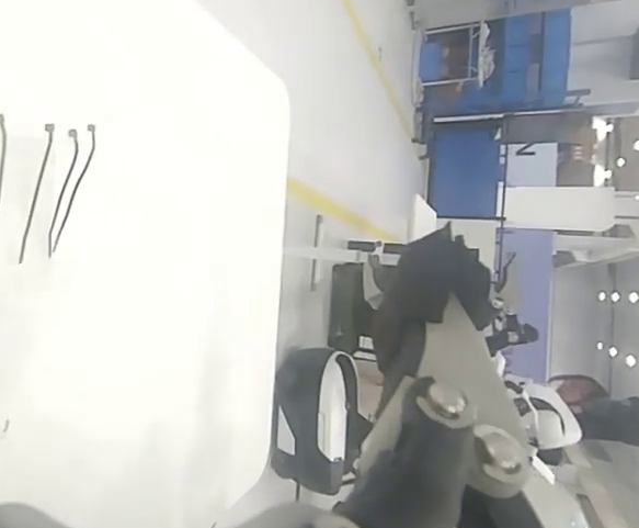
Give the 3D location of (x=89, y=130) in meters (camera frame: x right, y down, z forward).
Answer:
(-0.178, -0.105, 0.343)

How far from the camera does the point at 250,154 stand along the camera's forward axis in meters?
0.647

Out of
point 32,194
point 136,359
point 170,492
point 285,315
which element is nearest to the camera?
point 32,194

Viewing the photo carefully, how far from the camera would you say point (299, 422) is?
106.36 inches

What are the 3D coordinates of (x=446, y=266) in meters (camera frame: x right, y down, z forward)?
(0.025, 0.000, 0.123)

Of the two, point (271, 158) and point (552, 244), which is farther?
point (552, 244)

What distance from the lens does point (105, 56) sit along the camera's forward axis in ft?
1.163

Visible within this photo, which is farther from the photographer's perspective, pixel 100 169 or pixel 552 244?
pixel 552 244

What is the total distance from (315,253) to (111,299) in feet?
7.655

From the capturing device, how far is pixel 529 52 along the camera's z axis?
5026 millimetres

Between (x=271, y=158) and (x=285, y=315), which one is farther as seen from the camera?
(x=285, y=315)

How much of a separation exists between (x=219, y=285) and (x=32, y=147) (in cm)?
32.8

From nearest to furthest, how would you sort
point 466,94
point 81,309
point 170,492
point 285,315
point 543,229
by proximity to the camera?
1. point 81,309
2. point 170,492
3. point 285,315
4. point 466,94
5. point 543,229

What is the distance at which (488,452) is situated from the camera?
95mm

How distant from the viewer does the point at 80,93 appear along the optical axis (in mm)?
331

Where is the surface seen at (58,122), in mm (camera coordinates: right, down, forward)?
(-187, -103, 311)

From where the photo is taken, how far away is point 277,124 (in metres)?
0.726

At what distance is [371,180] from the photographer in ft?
14.676

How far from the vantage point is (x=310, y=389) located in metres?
2.688

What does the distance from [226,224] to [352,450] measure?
8.552 ft

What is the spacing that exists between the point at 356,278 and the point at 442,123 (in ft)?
8.471

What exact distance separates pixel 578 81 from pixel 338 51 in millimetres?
2743

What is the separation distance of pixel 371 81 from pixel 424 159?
2.146 metres
